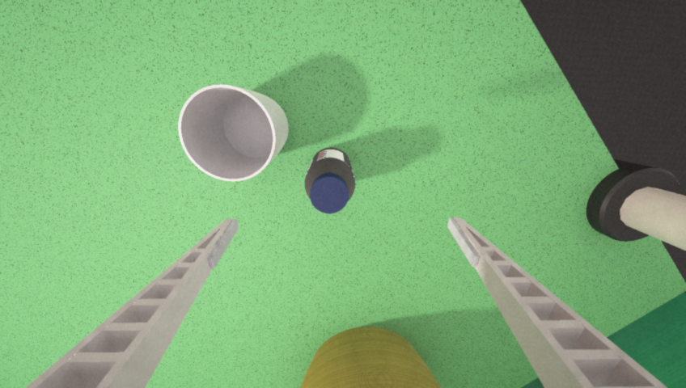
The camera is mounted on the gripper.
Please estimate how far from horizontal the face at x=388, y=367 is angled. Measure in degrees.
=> ~80°
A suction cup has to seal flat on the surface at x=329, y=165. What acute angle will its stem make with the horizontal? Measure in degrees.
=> ~26°
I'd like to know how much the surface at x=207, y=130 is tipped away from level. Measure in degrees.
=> ~88°
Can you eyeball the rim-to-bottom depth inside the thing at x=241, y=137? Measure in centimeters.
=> ~7 cm
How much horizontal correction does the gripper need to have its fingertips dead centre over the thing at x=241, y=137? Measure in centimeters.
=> ~9 cm
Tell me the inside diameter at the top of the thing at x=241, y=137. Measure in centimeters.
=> ~7 cm
